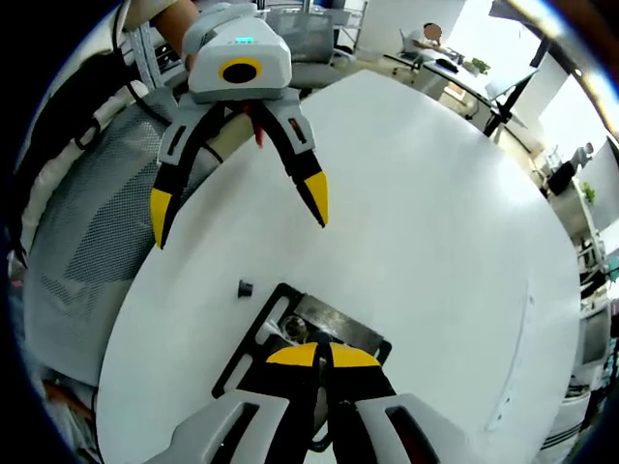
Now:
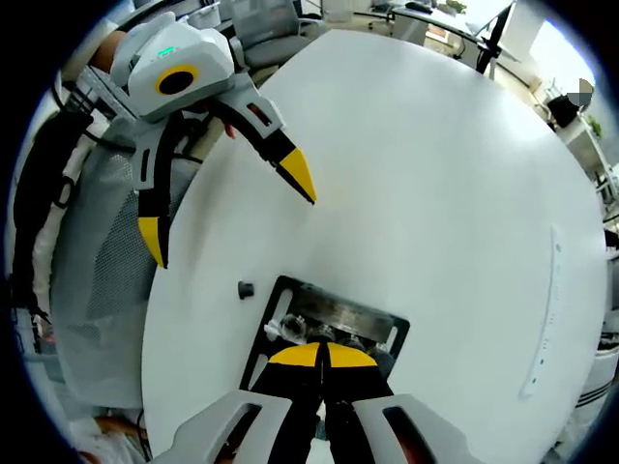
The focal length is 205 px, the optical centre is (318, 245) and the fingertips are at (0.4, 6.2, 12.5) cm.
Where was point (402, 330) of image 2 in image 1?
[384, 350]
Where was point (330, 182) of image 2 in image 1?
[340, 208]
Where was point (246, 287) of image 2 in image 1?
[246, 287]
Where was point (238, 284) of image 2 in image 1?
[239, 282]
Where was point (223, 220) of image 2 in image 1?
[230, 221]
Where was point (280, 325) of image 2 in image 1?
[278, 325]
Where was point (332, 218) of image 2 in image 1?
[335, 241]
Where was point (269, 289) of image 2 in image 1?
[268, 293]
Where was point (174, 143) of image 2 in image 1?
[211, 132]
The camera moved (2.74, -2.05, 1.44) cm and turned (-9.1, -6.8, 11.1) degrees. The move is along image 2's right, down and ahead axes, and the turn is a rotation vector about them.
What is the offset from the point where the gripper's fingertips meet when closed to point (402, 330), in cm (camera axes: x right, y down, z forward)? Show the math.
Match in image 1: (384, 350)
Lens distortion: too large to triangulate
Estimated depth ≈ 17.8 cm
Right of the camera ≈ 8.3 cm
Down from the camera ≈ 8.4 cm
Offset = (right, down, depth) - fingertips = (8.3, 8.4, 17.8) - (0.4, 6.2, 12.5) = (7.9, 2.2, 5.3) cm
Would closing now pinch that exact spot? no
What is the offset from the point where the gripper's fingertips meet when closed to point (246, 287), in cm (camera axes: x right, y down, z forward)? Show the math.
Match in image 1: (246, 287)
Lens distortion: small
Corrected for the turn = (246, 287) rotated by (9.1, 6.8, -11.1) degrees = (279, 263)
Shift in x = 279 - 246 = 33 px
Pixels from centre = 279 - 318 = -39 px
Depth = (focal length * move right - pixels from centre * move ahead) / shift = (205 * 2.74 - (-39) * 1.44) / 33 = (561.7 - (-56.16)) / 33 = 617.86 / 33 = 18.7 cm
Right of the camera ≈ -6.9 cm
Down from the camera ≈ 4.1 cm
Offset = (right, down, depth) - fingertips = (-6.9, 4.1, 18.7) - (0.4, 6.2, 12.5) = (-7.3, -2.1, 6.2) cm
Would closing now pinch that exact spot? no
